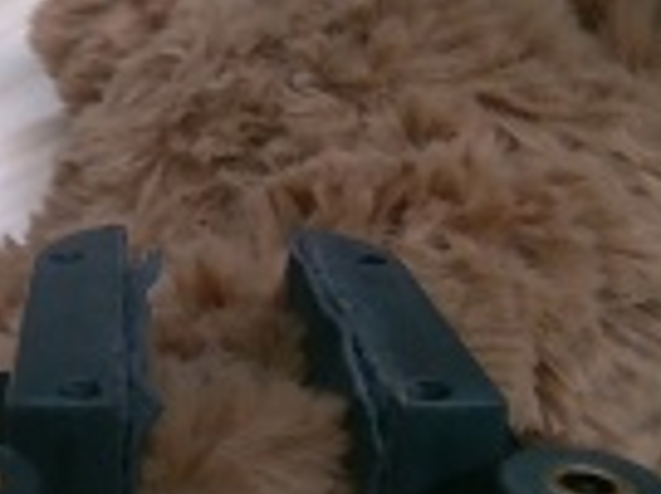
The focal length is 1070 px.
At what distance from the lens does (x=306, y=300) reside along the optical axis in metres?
0.104

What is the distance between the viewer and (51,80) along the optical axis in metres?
0.243

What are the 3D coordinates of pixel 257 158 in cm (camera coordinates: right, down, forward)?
(-1.1, -1.2, 15.1)

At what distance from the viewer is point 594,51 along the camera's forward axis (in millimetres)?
158

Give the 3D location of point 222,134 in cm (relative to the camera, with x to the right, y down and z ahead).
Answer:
(-1.6, -1.7, 15.8)

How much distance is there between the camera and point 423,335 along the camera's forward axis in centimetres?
9.2

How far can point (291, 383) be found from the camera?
0.317 ft

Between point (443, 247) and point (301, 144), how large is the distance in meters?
0.030

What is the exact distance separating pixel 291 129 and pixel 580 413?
5.8cm

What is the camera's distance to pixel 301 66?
0.163 m

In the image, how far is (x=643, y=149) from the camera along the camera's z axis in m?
0.144

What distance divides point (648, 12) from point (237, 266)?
75 mm

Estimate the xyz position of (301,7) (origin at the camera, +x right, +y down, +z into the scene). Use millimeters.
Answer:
(-5, -38, 170)

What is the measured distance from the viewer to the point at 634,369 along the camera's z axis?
12.6cm

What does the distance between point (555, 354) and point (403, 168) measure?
33mm

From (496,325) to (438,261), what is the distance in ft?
0.038

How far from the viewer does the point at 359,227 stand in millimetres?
137
